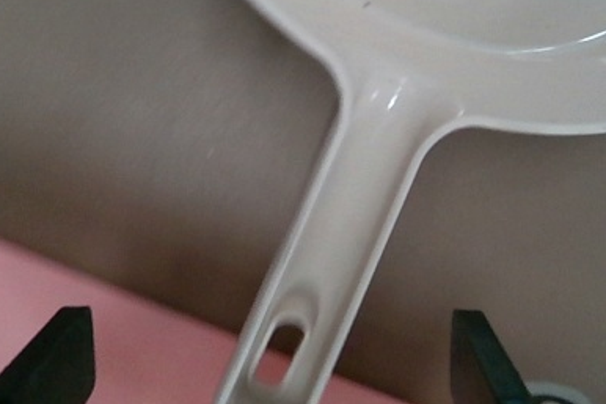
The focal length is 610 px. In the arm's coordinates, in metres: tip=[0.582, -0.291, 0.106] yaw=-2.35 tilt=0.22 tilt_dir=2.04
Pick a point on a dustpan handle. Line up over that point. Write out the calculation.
Dustpan handle: at (322, 266)
Going straight down, the gripper lands at: (280, 307)
Offset right in the picture ≈ 0.013 m
Offset up in the picture ≈ 0.011 m
Picture right, in the arm's axes = (cos(yaw), sin(yaw)) = (cos(-2.35), sin(-2.35)) = (-0.703, -0.711)
Picture up, in the arm's axes = (-sin(yaw), cos(yaw)) = (0.711, -0.703)
Move = offset right × picture right + offset up × picture up = 0.013 × (-0.703, -0.711) + 0.011 × (0.711, -0.703) = (-0.001, -0.017) m
Target = tip + move = (0.582, -0.291) + (-0.001, -0.017) = (0.581, -0.308) m
Distance to move = √((-0.001)² + (-0.017)²) = 0.017 m
Lined up already (within 0.02 m)? 0.017 < 0.02, so yes
